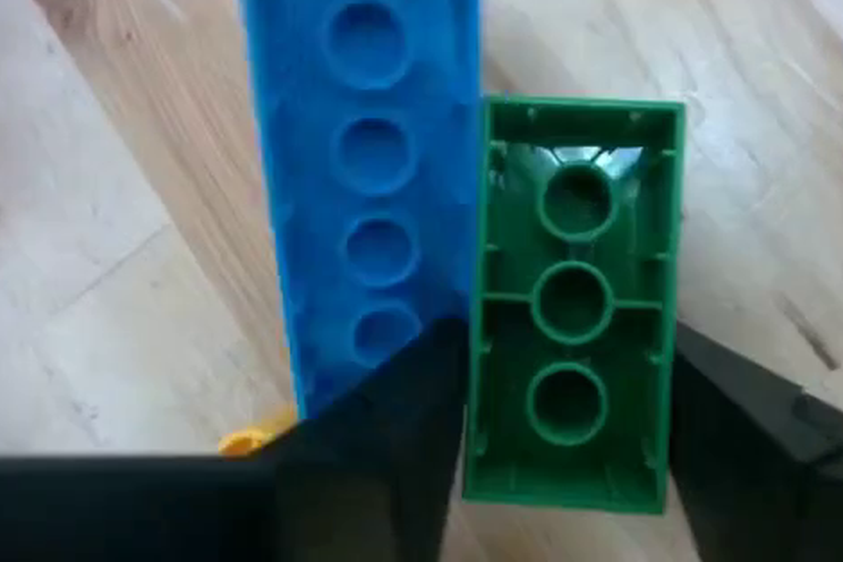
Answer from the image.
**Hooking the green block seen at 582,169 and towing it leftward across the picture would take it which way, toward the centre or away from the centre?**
Toward the centre.

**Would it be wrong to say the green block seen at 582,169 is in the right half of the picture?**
No.

